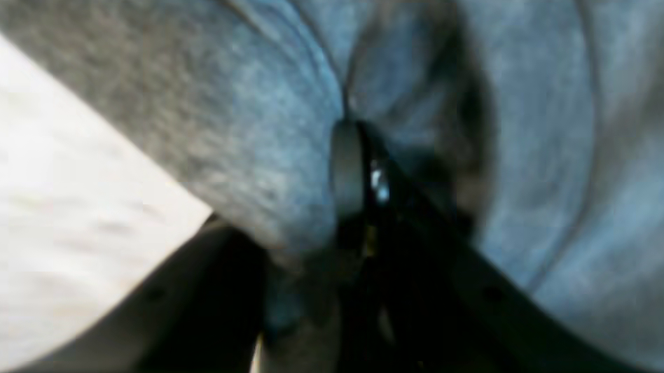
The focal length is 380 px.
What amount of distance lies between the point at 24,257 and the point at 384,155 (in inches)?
7.58

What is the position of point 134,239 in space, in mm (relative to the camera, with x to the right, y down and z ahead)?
(-81, 22, 156)

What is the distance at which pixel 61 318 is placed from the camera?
8.40 inches

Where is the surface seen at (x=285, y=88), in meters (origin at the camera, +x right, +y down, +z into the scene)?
(-0.010, -0.021, 0.079)

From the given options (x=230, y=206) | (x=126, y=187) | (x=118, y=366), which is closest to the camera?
(x=118, y=366)

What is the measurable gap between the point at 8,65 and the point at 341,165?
0.118m

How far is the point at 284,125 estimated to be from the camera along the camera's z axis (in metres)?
0.079

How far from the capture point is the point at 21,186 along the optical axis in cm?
15.4

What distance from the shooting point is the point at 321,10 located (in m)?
0.082

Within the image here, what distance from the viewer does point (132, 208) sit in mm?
146

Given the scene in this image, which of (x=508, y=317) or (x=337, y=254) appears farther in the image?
(x=337, y=254)

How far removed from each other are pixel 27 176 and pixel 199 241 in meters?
0.119

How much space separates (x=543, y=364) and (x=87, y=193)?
0.157 meters

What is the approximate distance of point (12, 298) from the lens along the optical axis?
0.704 feet

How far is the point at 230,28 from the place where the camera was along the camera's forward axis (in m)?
0.075

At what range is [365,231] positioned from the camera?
0.095 meters

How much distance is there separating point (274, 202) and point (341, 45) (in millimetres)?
39

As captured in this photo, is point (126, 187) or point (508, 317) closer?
point (508, 317)

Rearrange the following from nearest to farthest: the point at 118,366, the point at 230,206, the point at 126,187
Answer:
the point at 118,366
the point at 230,206
the point at 126,187

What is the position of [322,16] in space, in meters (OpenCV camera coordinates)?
(-0.002, -0.038, 0.082)

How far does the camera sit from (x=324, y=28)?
0.084 meters

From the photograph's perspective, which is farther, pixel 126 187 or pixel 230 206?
pixel 126 187

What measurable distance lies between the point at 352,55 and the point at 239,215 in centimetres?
4.5
